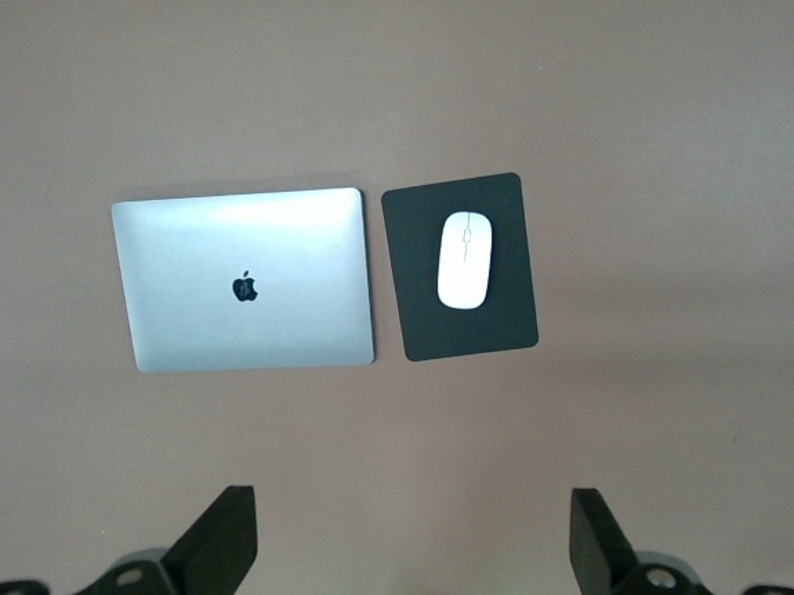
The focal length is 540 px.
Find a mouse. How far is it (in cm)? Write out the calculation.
Location: (464, 251)
Edge pixels: (461, 309), (468, 211)
Span in the image = √((468 - 461)² + (309 - 211)²) = 98 px
Physical span ≈ 11.3 cm
Distance from the camera = focal length · physical span / span in the image = 540 · 11.3 / 98 = 62.3 cm
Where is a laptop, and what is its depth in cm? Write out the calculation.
Location: (240, 280)
Edge pixels: (125, 290), (366, 275)
Span in the image = √((366 - 125)² + (290 - 275)²) = 241 px
Physical span ≈ 30.3 cm
Distance from the camera = focal length · physical span / span in the image = 540 · 30.3 / 241 = 67.9 cm
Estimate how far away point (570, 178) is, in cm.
61.6
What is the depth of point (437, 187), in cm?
62.3
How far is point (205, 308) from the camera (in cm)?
65.5
